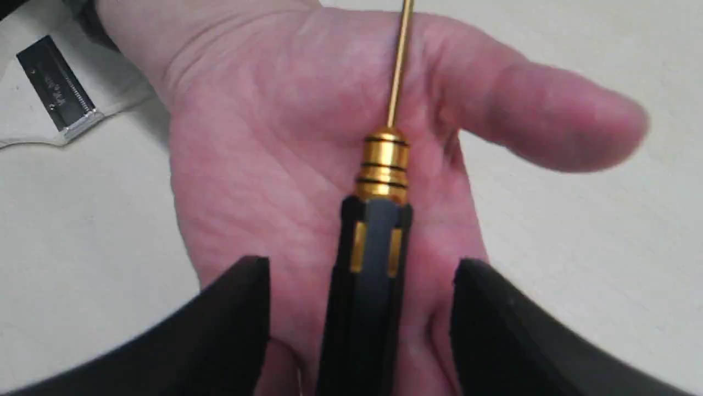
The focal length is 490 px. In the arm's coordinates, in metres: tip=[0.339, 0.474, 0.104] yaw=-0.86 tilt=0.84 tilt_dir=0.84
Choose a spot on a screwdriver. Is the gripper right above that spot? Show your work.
Screwdriver: at (379, 165)
Spot straight below the gripper: (360, 293)
Offset right in the picture: about 0.006 m
Offset up in the picture: about 0.027 m
Picture right, in the arm's axes = (cos(yaw), sin(yaw)) = (cos(-0.86), sin(-0.86)) = (0.652, -0.758)
Picture up, in the arm's axes = (-sin(yaw), cos(yaw)) = (0.758, 0.652)
Move = offset right * picture right + offset up * picture up = 0.006 * (0.652, -0.758) + 0.027 * (0.758, 0.652) = (0.024, 0.013) m
New position = tip + move = (0.339, 0.474) + (0.024, 0.013) = (0.363, 0.487) m
Length of the move = sqrt(0.024^2 + 0.013^2) = 0.027 m
Lined up (within 0.02 m)? 0.027 >= 0.02, so no
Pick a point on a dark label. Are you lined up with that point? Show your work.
Dark label: at (54, 87)
Spot straight below the gripper: (360, 293)
Offset right in the picture: about -0.237 m
Offset up in the picture: about 0.183 m
Picture right, in the arm's axes = (cos(yaw), sin(yaw)) = (cos(-0.86), sin(-0.86)) = (0.652, -0.758)
Picture up, in the arm's axes = (-sin(yaw), cos(yaw)) = (0.758, 0.652)
Move = offset right * picture right + offset up * picture up = -0.237 * (0.652, -0.758) + 0.183 * (0.758, 0.652) = (-0.016, 0.299) m
New position = tip + move = (0.339, 0.474) + (-0.016, 0.299) = (0.323, 0.773) m
Length of the move = sqrt((-0.016)^2 + 0.299^2) = 0.299 m
Lined up (within 0.02 m)? 0.299 >= 0.02, so no
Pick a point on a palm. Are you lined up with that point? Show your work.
Palm: at (264, 138)
Spot straight below the gripper: (360, 293)
Offset right in the picture: about -0.026 m
Offset up in the picture: about 0.041 m
Picture right, in the arm's axes = (cos(yaw), sin(yaw)) = (cos(-0.86), sin(-0.86)) = (0.652, -0.758)
Picture up, in the arm's axes = (-sin(yaw), cos(yaw)) = (0.758, 0.652)
Move = offset right * picture right + offset up * picture up = -0.026 * (0.652, -0.758) + 0.041 * (0.758, 0.652) = (0.014, 0.046) m
New position = tip + move = (0.339, 0.474) + (0.014, 0.046) = (0.353, 0.520) m
Length of the move = sqrt(0.014^2 + 0.046^2) = 0.048 m
Lined up (within 0.02 m)? 0.048 >= 0.02, so no
